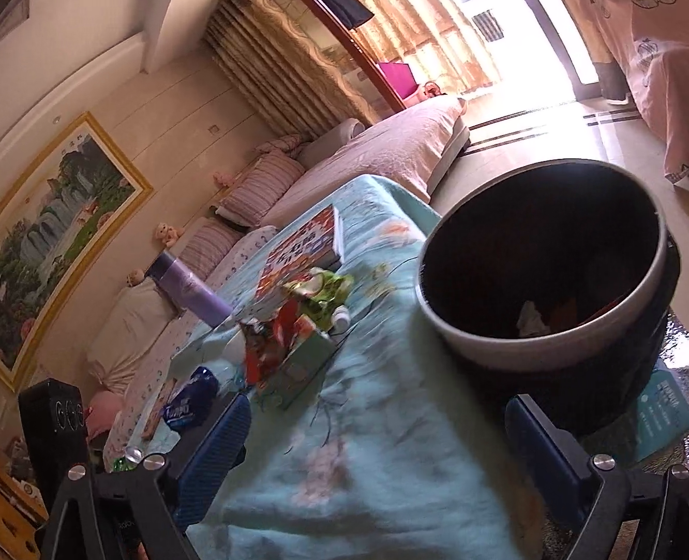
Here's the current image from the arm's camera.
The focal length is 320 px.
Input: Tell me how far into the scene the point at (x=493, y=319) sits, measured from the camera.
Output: About 286 millimetres
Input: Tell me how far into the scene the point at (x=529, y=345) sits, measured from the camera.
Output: About 140 millimetres
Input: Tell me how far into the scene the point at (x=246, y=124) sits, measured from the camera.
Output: About 2745 millimetres
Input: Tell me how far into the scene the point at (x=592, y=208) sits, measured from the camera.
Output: About 216 millimetres
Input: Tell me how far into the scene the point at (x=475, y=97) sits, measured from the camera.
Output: About 2669 millimetres
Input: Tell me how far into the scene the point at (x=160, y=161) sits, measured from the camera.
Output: About 2261 millimetres
